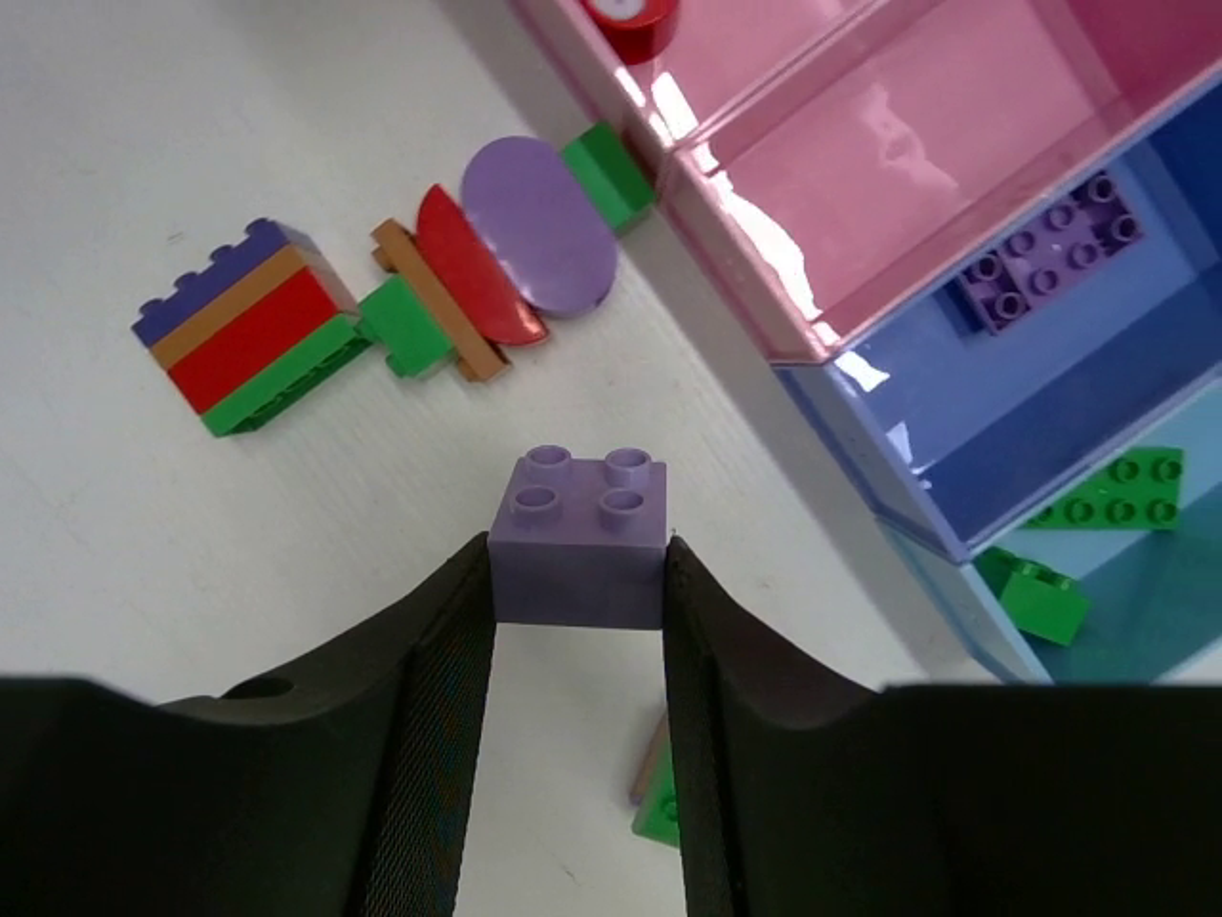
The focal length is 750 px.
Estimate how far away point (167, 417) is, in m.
0.293
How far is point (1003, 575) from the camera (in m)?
0.275
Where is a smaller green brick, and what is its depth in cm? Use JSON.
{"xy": [655, 822], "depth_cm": 28.3}
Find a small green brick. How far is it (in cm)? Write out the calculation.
Location: (396, 319)
Edge pixels: (370, 293), (433, 368)
Span in the image = sqrt((433 - 370)^2 + (368 - 293)^2) = 98 px
Actual span ≈ 3.3 cm
Distance = focal length * actual span / span in the image = 750 * 3.3 / 98 = 25.3 cm
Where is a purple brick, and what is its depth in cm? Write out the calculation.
Location: (579, 530)
Edge pixels: (491, 532), (665, 540)
Span in the image = sqrt((665 - 491)^2 + (540 - 532)^2) = 174 px
Actual span ≈ 3.1 cm
Distance = focal length * actual span / span in the image = 750 * 3.1 / 174 = 13.4 cm
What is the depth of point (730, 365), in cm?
29.3
